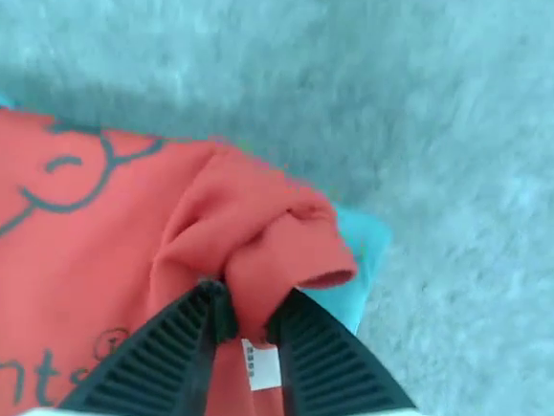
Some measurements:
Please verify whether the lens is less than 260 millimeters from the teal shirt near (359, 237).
Yes
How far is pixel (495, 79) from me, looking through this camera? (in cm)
Around 19.5 centimeters
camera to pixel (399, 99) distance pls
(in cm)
Around 18.5 centimeters
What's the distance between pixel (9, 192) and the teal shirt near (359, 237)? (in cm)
Around 12.1 centimeters
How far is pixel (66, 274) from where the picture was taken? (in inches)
Around 5.4 inches
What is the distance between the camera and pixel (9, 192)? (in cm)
Around 13.4 centimeters
